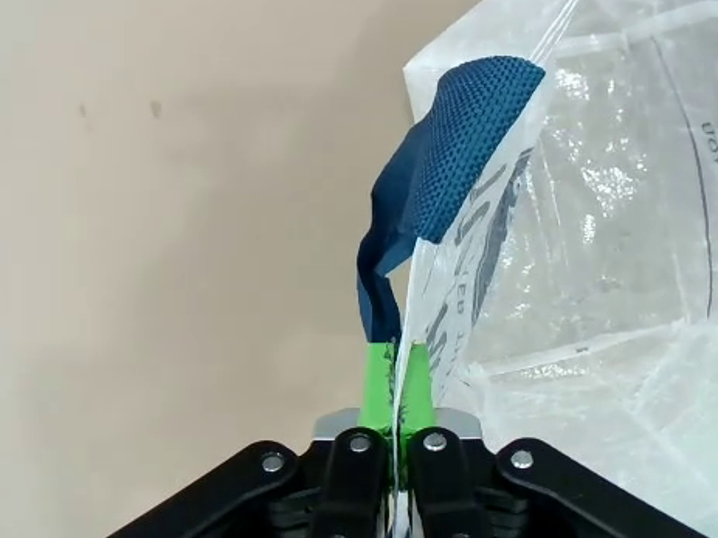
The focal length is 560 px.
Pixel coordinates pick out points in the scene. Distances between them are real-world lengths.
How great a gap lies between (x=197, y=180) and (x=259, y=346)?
0.407 ft

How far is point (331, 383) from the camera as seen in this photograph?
0.405m

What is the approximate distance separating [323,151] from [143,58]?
14.5 centimetres

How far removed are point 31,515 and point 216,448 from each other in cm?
19.4

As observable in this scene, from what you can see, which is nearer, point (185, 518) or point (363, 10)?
point (185, 518)

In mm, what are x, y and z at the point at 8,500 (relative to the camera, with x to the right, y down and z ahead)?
(-308, 202, 396)

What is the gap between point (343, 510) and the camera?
0.089 metres

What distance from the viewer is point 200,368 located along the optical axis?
39.4 centimetres

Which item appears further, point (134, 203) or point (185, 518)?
point (134, 203)

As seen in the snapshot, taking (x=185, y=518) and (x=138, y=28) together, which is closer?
(x=185, y=518)

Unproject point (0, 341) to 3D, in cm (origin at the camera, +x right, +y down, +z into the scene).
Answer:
(-28.0, 5.8, 37.6)

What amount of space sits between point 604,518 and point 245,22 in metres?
0.367

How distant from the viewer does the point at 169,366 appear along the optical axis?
1.285 feet

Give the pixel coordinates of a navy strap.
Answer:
(433, 179)

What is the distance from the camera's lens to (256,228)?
382 millimetres

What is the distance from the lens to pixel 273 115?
0.371m

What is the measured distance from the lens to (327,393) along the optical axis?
1.332ft

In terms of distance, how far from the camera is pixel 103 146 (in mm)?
363
